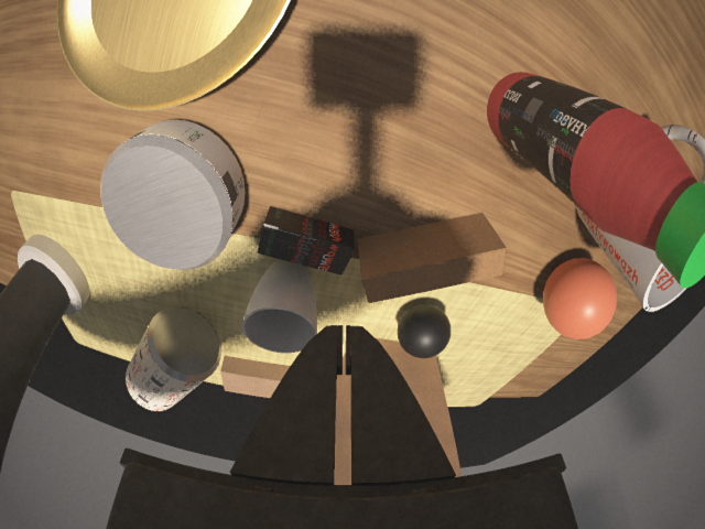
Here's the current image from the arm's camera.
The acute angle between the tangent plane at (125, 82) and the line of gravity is 66°.
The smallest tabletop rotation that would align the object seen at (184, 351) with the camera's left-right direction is 45°.
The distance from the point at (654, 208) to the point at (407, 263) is 0.126 m.
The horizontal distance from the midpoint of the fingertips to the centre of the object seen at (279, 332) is 0.067 m.
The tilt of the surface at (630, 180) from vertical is 22°.
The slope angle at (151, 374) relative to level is 27°.
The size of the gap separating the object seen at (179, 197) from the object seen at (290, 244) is 0.015 m.
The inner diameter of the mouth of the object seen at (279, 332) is 0.043 m.
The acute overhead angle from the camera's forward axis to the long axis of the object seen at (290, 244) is 66°.
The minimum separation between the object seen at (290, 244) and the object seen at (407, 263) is 0.005 m.
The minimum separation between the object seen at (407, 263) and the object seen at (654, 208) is 0.048 m.
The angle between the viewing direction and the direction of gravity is 41°.
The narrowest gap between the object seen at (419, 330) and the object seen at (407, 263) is 0.042 m.
